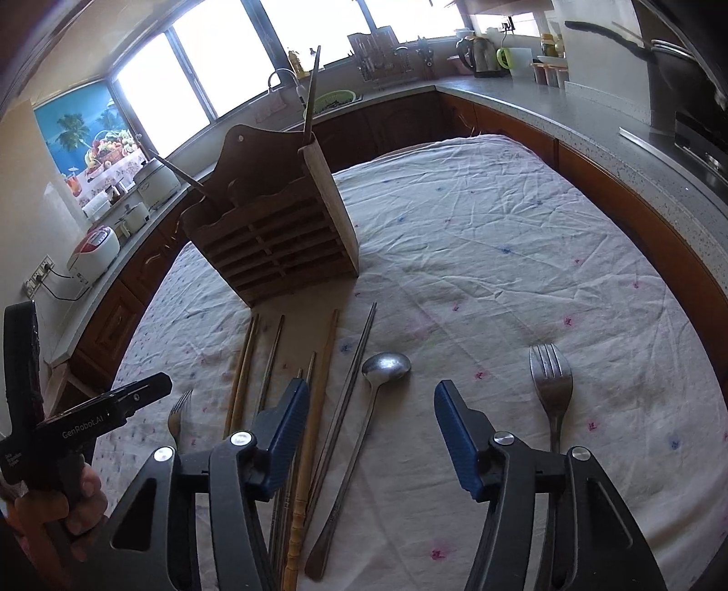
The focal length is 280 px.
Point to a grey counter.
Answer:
[592, 118]

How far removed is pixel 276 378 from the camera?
23.1 cm

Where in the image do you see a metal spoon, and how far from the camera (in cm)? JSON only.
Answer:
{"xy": [387, 366], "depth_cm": 19.8}

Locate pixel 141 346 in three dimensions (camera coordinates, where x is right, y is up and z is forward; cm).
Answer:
(-39.5, -5.9, 36.4)

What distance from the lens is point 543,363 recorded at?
0.522ft

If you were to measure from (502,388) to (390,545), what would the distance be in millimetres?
123

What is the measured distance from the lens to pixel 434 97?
0.97 meters

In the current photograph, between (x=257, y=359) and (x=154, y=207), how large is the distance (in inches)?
69.72

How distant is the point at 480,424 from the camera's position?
3.36 inches

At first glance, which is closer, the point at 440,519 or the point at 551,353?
the point at 440,519

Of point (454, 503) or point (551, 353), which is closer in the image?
point (454, 503)

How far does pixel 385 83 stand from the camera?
1.19 meters

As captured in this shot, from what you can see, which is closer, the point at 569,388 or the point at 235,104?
the point at 569,388

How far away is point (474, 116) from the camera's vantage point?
27.29 inches

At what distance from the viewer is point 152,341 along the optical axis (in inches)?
14.11

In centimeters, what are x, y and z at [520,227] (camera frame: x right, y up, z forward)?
(15.6, 8.8, 25.1)

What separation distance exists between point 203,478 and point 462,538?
0.454 feet

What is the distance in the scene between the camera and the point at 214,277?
0.40m

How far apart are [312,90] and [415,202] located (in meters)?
0.20
